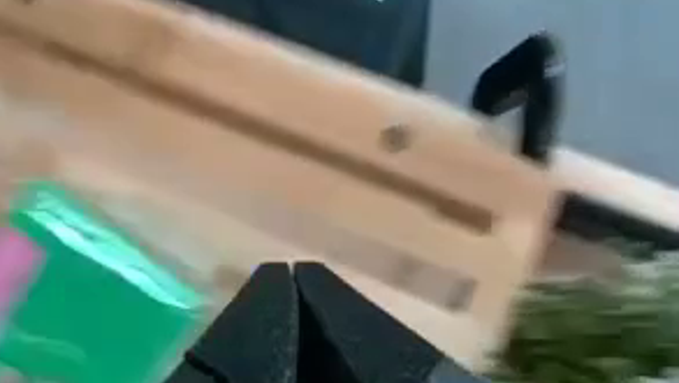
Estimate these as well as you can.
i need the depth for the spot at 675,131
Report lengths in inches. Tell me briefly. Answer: The camera is 52.5 inches from the spot at 675,131.
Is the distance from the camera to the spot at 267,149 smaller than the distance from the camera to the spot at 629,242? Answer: yes
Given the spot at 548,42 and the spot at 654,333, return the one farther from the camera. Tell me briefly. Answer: The spot at 548,42.
